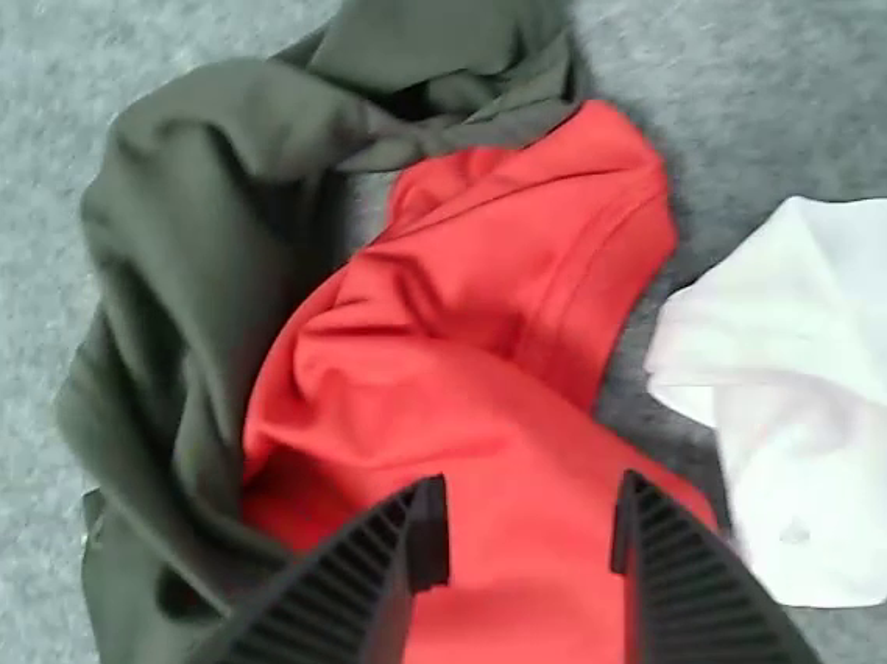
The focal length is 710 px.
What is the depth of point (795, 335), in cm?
19.6
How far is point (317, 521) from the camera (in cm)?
22.2
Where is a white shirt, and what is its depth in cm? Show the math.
Pixel: (836, 390)
Endpoints: (818, 201), (818, 607)
Span in pixels = 607 - 201 = 406 px
Physical span: about 11.3 cm
Distance from the camera = focal length * physical span / span in pixels = 710 * 11.3 / 406 = 19.8 cm
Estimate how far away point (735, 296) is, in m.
0.197
